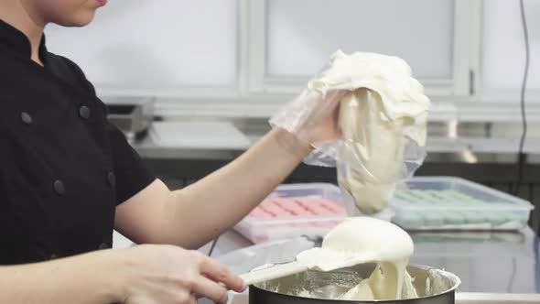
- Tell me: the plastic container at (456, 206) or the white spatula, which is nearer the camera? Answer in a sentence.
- For the plastic container at (456, 206) versus the white spatula, closer to the camera is the white spatula.
